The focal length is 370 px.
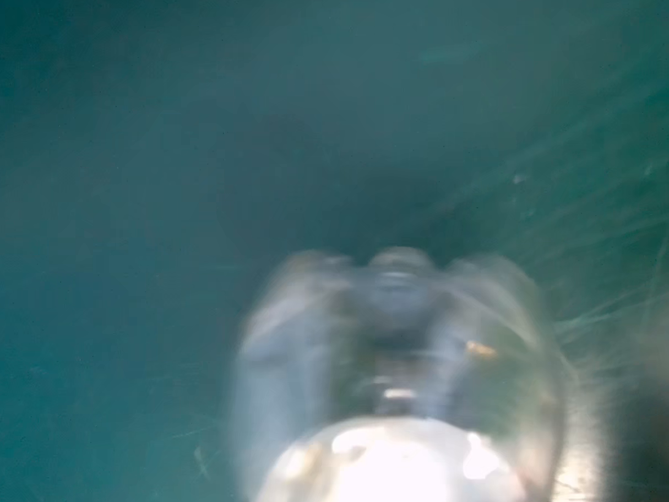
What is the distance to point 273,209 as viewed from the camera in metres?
0.114

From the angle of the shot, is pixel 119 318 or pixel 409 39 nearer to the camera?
pixel 409 39

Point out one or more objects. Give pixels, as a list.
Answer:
- blurred clear bottle (396,406)

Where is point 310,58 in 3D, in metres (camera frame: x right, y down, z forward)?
(-0.006, -0.048, 0.105)

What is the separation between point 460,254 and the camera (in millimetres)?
98

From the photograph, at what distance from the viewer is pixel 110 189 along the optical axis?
0.130 metres

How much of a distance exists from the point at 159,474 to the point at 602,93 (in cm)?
17.8

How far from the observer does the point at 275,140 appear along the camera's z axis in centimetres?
11.1

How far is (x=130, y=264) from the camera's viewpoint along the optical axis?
0.132 meters

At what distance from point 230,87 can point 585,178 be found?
9.9cm

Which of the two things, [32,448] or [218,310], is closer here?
[218,310]

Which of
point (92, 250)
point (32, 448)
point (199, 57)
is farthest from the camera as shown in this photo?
point (32, 448)

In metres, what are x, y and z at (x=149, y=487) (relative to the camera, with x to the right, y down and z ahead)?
(-0.067, 0.082, 0.141)

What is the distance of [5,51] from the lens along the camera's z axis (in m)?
0.136

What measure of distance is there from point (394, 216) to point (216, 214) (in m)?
0.055

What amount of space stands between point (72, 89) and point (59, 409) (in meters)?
0.105

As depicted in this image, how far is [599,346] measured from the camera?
88 mm

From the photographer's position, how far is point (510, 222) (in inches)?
3.65
